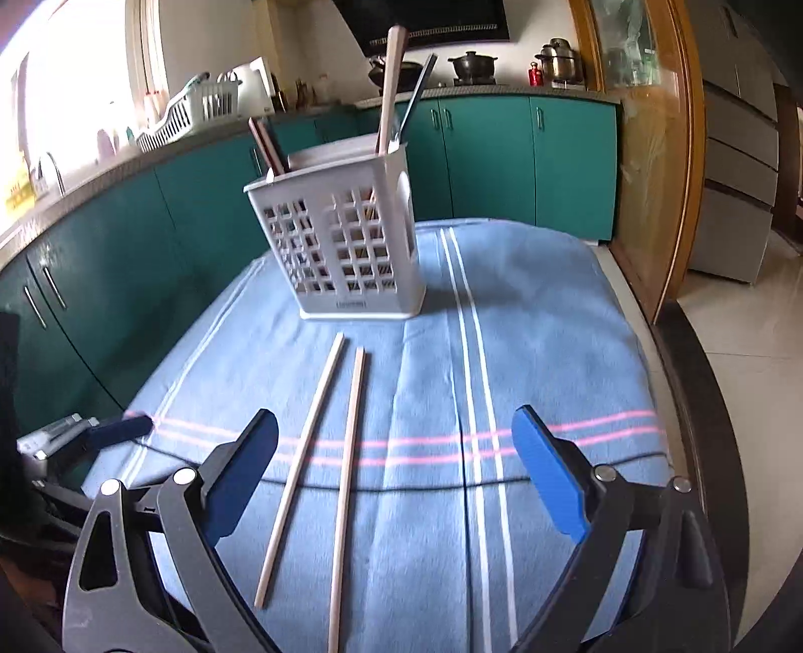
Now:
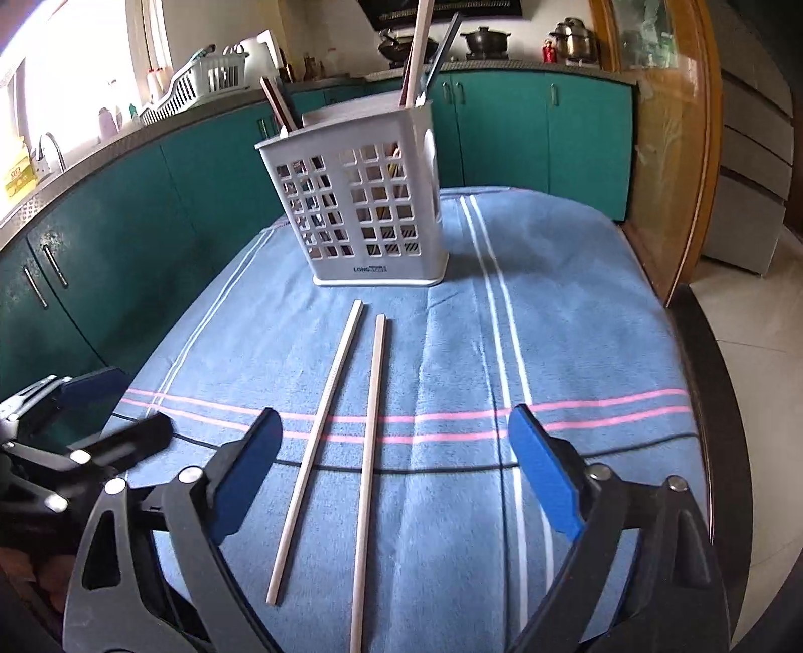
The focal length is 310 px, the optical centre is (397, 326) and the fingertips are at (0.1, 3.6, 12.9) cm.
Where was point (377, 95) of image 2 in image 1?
[356, 137]
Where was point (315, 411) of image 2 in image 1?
[299, 436]
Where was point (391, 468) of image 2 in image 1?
[366, 487]
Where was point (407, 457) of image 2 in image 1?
[380, 478]
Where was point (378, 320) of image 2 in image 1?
[357, 353]
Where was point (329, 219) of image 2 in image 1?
[312, 258]
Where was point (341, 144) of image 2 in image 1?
[321, 189]
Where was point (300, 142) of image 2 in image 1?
[284, 186]
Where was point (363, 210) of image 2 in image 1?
[343, 250]
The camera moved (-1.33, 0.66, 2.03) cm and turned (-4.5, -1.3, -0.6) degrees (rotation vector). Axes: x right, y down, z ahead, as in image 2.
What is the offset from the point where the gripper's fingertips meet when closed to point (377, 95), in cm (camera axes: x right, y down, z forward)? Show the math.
Match in image 1: (356, 137)
Lens distortion: too large to triangulate
Depth by eye ≈ 22.6 cm
Right of the camera ≈ -1.8 cm
Down from the camera ≈ -21.2 cm
Offset = (right, down, depth) - fingertips = (-1.8, -21.2, 22.6) - (0.1, 3.6, 12.9) = (-1.9, -24.8, 9.7) cm
Between the fingers? no
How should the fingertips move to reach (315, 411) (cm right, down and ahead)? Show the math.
Match in image 1: (299, 436)
Lens distortion: small
Corrected for the turn = (299, 436) rotated by (4.5, 1.3, 0.6) degrees = (308, 408)
Shift in x = 308 - 315 = -7 px, too small to triangulate
Depth by eye ≈ 20.0 cm
Right of the camera ≈ -5.6 cm
Down from the camera ≈ 5.8 cm
Offset = (right, down, depth) - fingertips = (-5.6, 5.8, 20.0) - (0.1, 3.6, 12.9) = (-5.7, 2.2, 7.1) cm
Between the fingers? no
